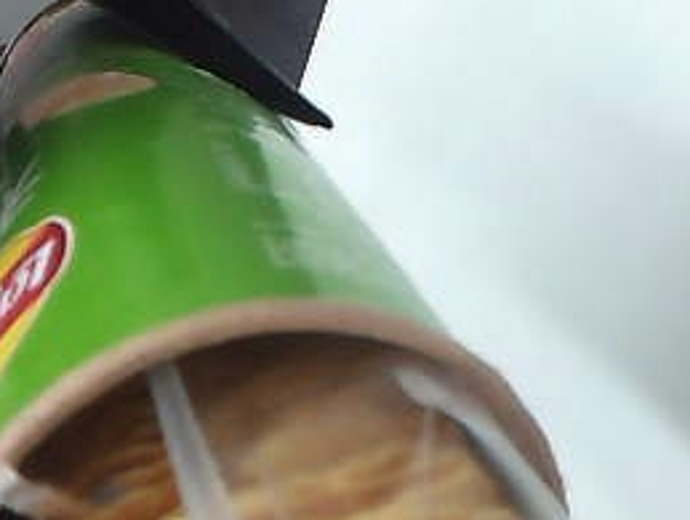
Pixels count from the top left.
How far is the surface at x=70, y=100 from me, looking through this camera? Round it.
8 in
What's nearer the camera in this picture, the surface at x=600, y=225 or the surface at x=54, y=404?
the surface at x=54, y=404
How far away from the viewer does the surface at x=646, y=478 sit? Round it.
14 in
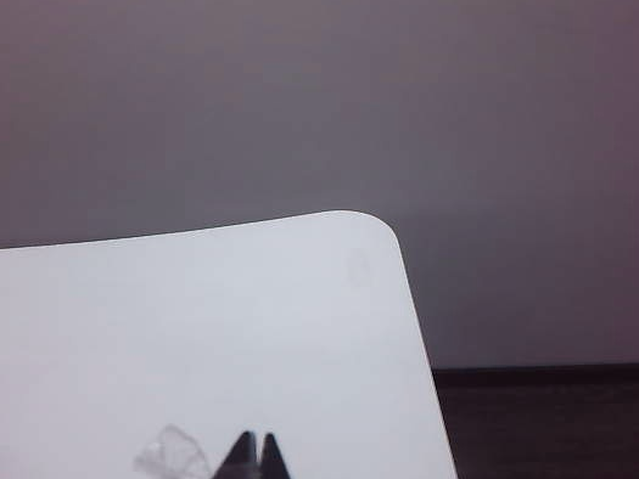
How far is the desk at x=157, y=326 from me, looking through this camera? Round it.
16 in
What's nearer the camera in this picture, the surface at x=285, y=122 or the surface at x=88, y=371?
the surface at x=88, y=371
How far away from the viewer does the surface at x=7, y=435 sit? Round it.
13 in
